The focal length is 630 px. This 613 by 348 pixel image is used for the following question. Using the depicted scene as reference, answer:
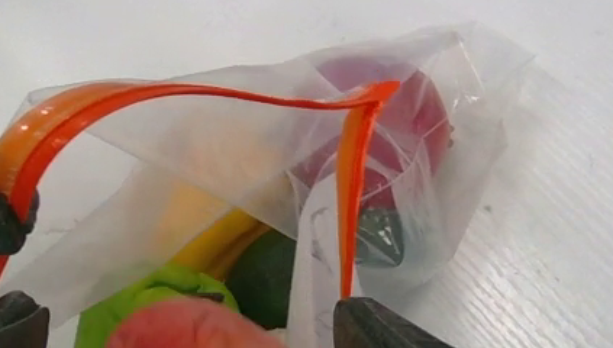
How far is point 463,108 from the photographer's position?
33.2 centimetres

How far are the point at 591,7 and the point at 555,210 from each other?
109 millimetres

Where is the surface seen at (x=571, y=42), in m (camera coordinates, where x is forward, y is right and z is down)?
(0.344, 0.129, -0.064)

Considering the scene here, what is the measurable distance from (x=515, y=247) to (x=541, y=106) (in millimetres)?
73

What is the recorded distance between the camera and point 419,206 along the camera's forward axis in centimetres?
30.0

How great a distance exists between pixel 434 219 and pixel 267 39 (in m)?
0.161

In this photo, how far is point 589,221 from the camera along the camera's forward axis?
30.7 centimetres

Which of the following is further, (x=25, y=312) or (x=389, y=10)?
(x=389, y=10)

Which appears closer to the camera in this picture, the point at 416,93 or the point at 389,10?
the point at 416,93

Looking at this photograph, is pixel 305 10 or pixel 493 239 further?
pixel 305 10

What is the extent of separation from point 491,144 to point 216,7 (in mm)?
198

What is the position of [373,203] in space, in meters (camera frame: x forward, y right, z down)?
(0.288, 0.028, 0.014)

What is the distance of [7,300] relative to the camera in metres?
0.121

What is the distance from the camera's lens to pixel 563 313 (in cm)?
29.4

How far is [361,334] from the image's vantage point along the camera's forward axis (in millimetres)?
127

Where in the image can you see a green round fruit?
[96, 332]

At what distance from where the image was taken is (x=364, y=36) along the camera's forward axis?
37.9 cm

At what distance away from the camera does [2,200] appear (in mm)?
129
